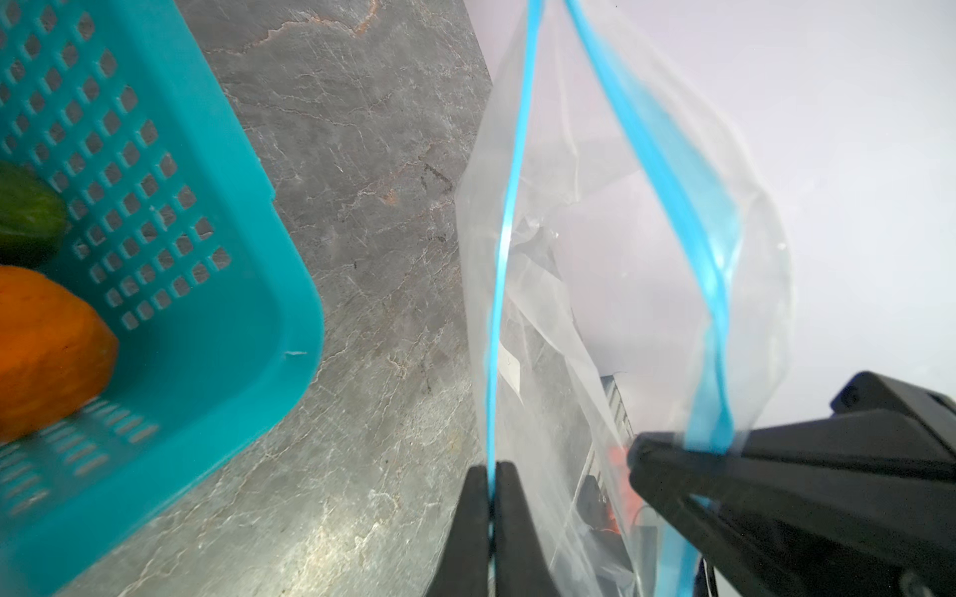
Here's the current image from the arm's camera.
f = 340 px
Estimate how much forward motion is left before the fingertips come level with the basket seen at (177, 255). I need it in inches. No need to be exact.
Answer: About 2 inches.
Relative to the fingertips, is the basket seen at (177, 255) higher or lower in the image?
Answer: Higher.
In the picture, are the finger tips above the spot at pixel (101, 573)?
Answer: Yes.
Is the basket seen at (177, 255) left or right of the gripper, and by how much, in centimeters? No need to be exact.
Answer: 11 centimeters to the left.
